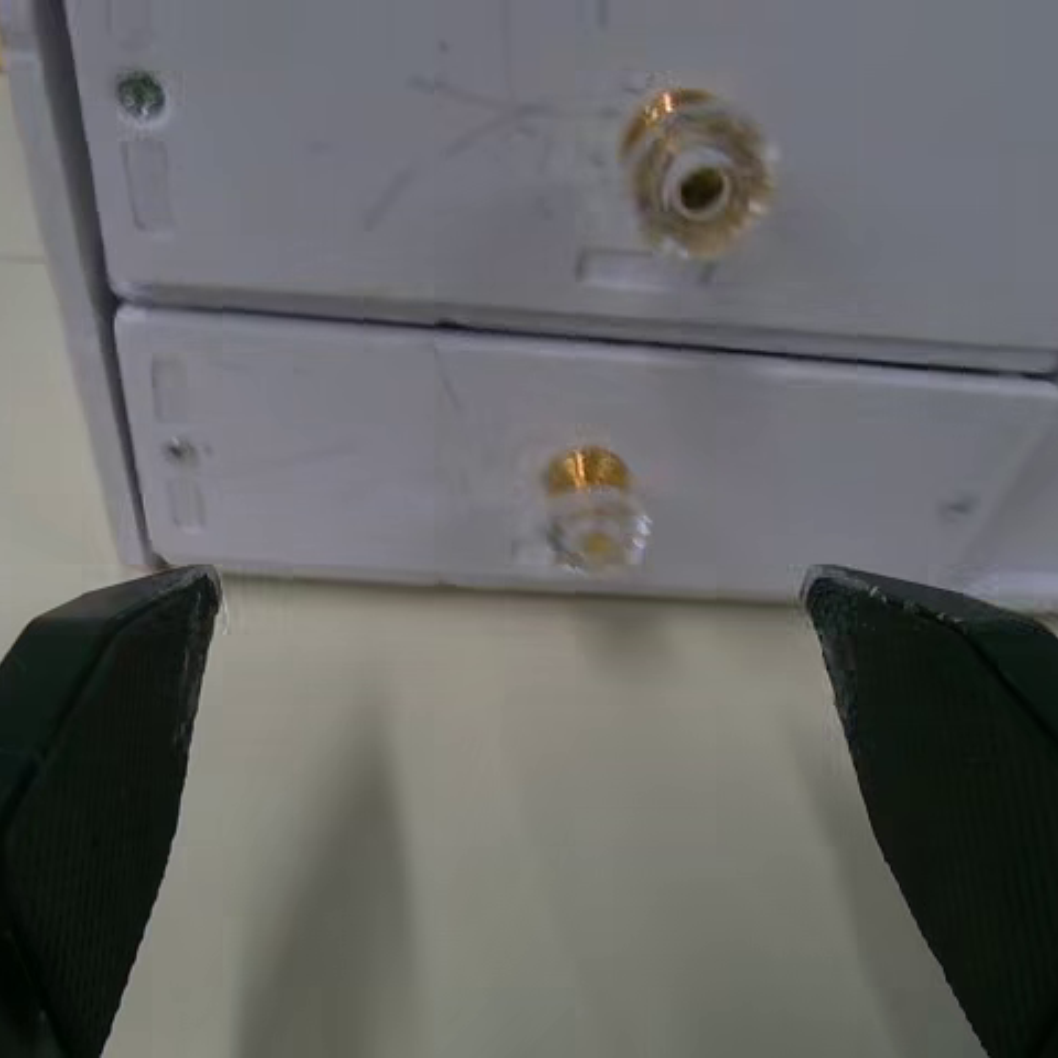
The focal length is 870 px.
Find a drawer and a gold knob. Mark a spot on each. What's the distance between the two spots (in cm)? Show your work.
Drawer: pixel (342, 450), depth ≈ 14.6 cm
Gold knob: pixel (695, 159), depth ≈ 10.9 cm
Gap across the image ≈ 5.9 cm
Depth gap = 14.6 − 10.9 = 3.7 cm
Distance = √(gap across the image² + depth gap²) = √(5.9² + 3.7²) = 7.0 cm
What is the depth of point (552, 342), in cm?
13.0
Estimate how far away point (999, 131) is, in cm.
10.8
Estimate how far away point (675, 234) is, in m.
0.113
